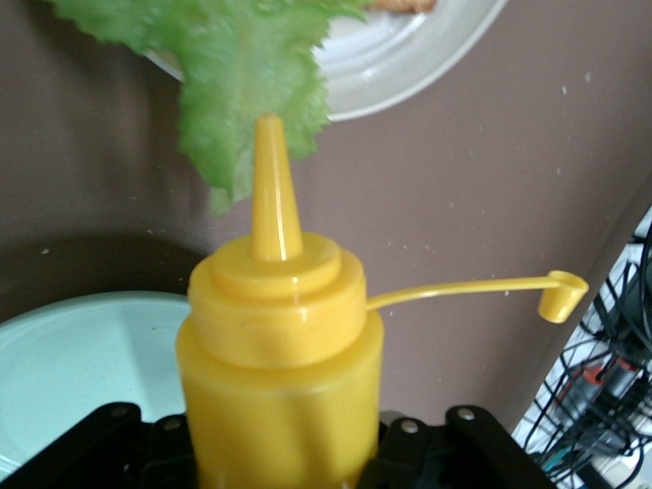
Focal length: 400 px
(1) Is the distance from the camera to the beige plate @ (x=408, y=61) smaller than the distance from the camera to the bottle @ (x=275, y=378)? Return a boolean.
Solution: false
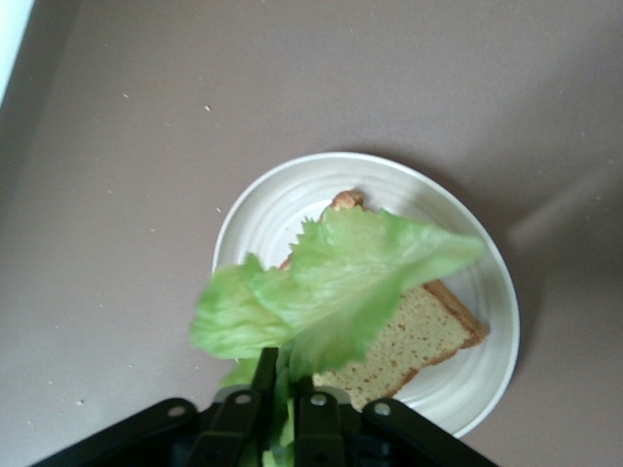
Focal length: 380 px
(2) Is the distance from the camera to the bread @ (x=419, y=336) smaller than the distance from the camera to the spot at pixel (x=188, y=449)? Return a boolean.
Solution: false
